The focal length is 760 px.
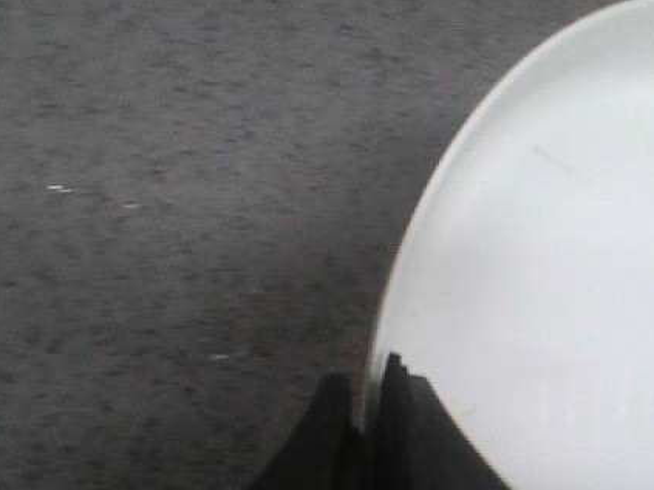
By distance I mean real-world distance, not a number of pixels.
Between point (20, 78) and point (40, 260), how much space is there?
71 millimetres

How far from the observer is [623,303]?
0.563 ft

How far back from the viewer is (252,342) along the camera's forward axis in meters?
0.262

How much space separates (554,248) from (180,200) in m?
0.152

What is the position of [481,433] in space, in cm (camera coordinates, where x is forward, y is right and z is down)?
(15.7, 3.2, 4.0)

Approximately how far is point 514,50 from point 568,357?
0.634ft

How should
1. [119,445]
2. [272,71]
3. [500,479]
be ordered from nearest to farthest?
[500,479] → [119,445] → [272,71]

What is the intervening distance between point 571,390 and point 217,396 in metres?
0.129

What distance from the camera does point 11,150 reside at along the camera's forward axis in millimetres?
275

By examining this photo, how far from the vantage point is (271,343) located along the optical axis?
10.35 inches

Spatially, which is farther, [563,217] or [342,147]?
[342,147]

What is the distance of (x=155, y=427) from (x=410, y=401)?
6.31 inches

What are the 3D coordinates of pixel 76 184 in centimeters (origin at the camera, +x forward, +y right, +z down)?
(27.4, -8.7, -2.1)

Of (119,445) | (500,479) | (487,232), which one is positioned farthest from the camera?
(119,445)

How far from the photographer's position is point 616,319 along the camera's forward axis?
17.1 cm

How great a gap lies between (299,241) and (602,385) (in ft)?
0.444

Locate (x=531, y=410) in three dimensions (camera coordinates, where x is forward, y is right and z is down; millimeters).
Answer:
(161, 44, 36)

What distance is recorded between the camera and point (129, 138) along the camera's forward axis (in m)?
0.283

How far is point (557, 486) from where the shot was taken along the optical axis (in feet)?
0.533

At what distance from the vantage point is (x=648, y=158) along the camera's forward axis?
0.579ft

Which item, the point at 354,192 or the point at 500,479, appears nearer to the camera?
the point at 500,479

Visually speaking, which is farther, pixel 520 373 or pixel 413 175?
pixel 413 175

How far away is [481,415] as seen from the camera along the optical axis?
15.7cm
